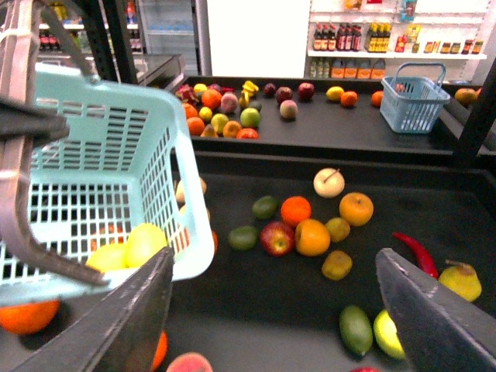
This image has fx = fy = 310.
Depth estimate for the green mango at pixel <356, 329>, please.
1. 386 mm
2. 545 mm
2
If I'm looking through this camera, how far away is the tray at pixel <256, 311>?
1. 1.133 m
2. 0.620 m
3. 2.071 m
2
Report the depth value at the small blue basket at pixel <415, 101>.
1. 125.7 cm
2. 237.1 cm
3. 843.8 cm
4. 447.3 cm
1
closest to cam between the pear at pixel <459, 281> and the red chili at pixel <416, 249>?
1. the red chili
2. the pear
2
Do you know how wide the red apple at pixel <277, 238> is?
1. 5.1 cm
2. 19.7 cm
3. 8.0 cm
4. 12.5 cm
3
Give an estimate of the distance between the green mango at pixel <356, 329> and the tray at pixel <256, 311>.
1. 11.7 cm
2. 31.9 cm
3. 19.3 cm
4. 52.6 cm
3
